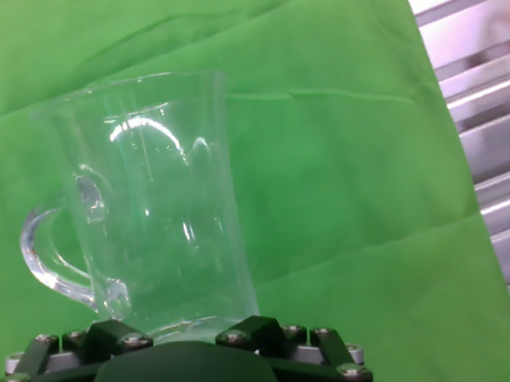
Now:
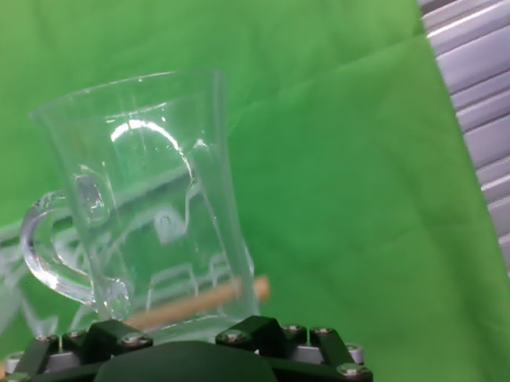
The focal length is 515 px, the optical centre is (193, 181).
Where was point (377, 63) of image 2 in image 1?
[416, 247]
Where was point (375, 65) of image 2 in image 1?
[413, 249]
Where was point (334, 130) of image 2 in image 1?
[359, 328]
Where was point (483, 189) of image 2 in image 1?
out of view
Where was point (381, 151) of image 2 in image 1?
[420, 358]
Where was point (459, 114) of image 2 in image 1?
out of view
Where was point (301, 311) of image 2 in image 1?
out of view
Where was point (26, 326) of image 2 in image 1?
out of view
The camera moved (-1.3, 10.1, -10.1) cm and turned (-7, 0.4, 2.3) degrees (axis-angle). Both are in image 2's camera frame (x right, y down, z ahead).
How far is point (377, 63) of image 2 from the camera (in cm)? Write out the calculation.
Same point in image 1: (416, 247)
Lens distortion: small
With the camera's turn undone = (416, 247) rotated by (7, -0.4, -2.3) degrees = (411, 175)
Shift in y = 175 - 63 = 112 px
Pixels from centre = 175 - 181 = -6 px
Depth = (focal length × move down - pixels from centre × move ahead) / shift = (515 × 10.1 - (-6) × (-10.1)) / 112 = (5201.5 - 60.6) / 112 = 5140.9 / 112 = 45.9 cm
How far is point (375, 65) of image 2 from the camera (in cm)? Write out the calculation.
Same point in image 1: (413, 249)
Lens distortion: small
With the camera's turn undone = (413, 249) rotated by (7, -0.4, -2.3) degrees = (408, 177)
Shift in y = 177 - 65 = 112 px
Pixels from centre = 177 - 181 = -4 px
Depth = (focal length × move down - pixels from centre × move ahead) / shift = (515 × 10.1 - (-4) × (-10.1)) / 112 = (5201.5 - 40.4) / 112 = 5161.1 / 112 = 46.1 cm
